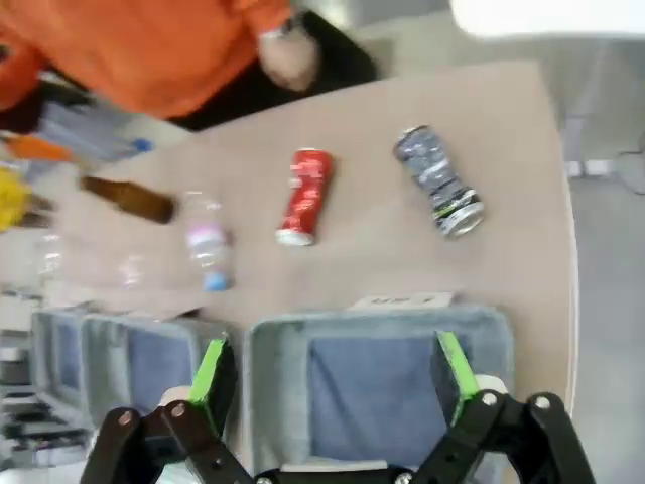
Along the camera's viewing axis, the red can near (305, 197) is 47cm out.
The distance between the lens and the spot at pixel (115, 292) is 69cm.
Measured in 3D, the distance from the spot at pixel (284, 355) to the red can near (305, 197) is 21cm.
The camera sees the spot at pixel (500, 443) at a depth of 9cm.
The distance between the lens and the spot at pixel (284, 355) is 46cm.
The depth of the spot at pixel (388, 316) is 35cm.
